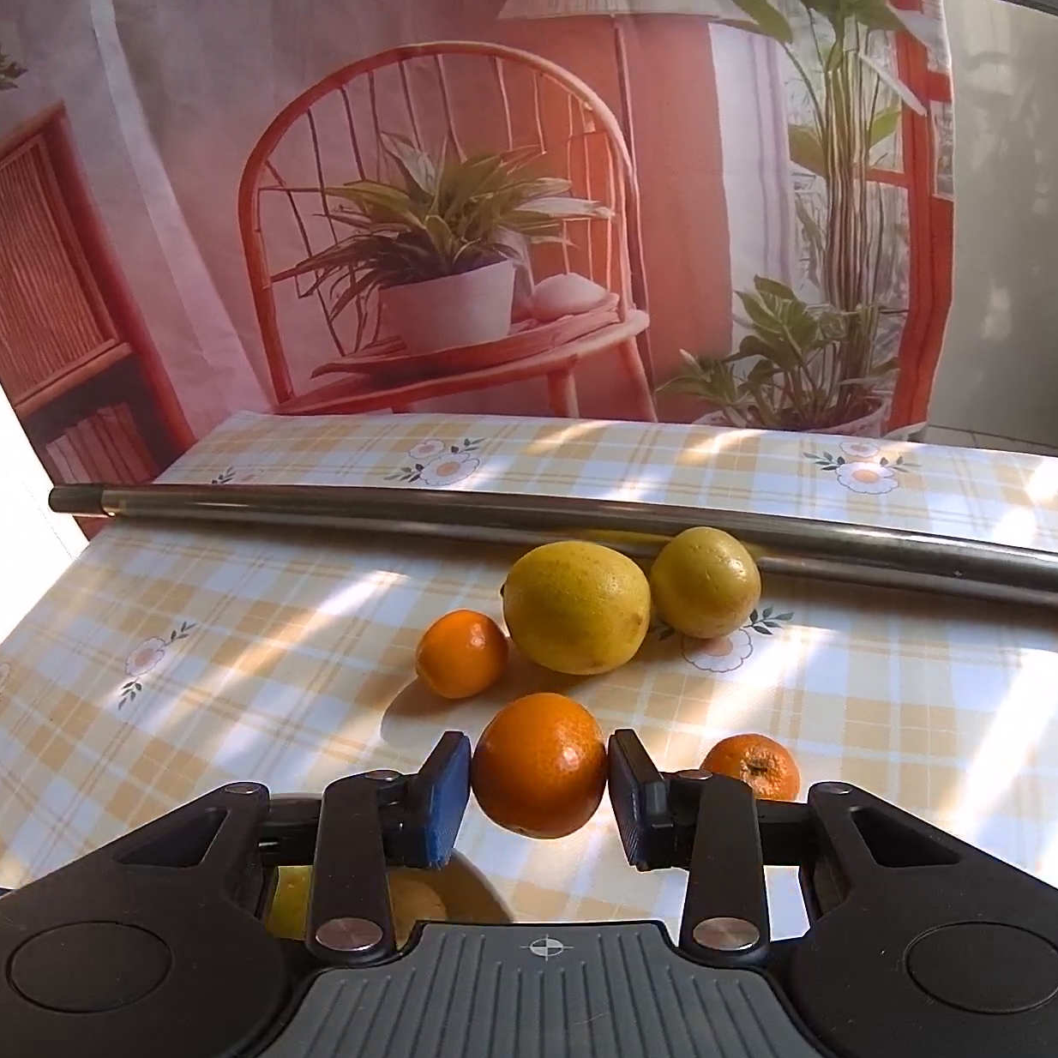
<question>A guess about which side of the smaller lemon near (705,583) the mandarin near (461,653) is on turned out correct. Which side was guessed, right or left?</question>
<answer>Left</answer>
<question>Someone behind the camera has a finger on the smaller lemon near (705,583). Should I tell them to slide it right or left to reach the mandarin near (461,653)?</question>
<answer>Left</answer>
